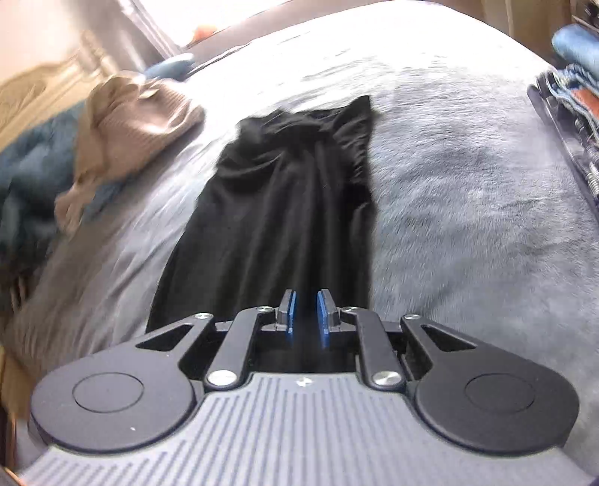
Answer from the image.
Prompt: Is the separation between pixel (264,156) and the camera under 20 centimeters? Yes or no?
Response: No.

